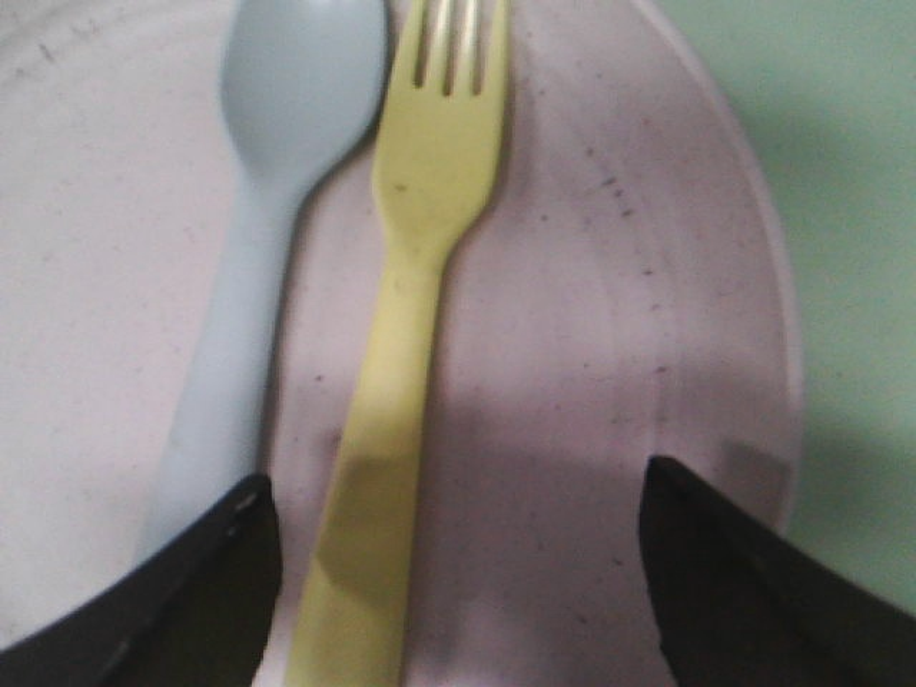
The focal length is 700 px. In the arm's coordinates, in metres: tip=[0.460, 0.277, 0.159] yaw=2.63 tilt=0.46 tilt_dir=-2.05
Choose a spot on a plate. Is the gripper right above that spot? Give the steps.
Plate: at (619, 329)
Where the gripper would land: (474, 493)
Error right in the image ≈ 0.032 m
Error up in the image ≈ 0.034 m
Image right, in the arm's axes = (cos(yaw), sin(yaw)) = (cos(2.63), sin(2.63)) = (-0.872, 0.490)
Image up, in the arm's axes = (-sin(yaw), cos(yaw)) = (-0.490, -0.872)
Move = error right × image right + error up × image up = 0.032 × (-0.872, 0.490) + 0.034 × (-0.490, -0.872) = (-0.045, -0.014) m
Goal = tip + move = (0.460, 0.277) + (-0.045, -0.014) = (0.415, 0.263) m
Distance to move = √((-0.045)² + (-0.014)²) = 0.047 m
Lined up (within 0.02 m)? 0.047 ≥ 0.02, so no
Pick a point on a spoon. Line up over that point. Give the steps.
Spoon: at (304, 63)
Where the gripper would land: (474, 493)
Error right in the image ≈ -0.033 m
Error up in the image ≈ 0.089 m
Image right, in the arm's axes = (cos(yaw), sin(yaw)) = (cos(2.63), sin(2.63)) = (-0.872, 0.490)
Image up, in the arm's axes = (-sin(yaw), cos(yaw)) = (-0.490, -0.872)
Move = error right × image right + error up × image up = -0.033 × (-0.872, 0.490) + 0.089 × (-0.490, -0.872) = (-0.015, -0.094) m
Goal = tip + move = (0.460, 0.277) + (-0.015, -0.094) = (0.445, 0.183) m
Distance to move = √((-0.015)² + (-0.094)²) = 0.095 m
Already lined up (within 0.02 m)? 0.095 ≥ 0.02, so no
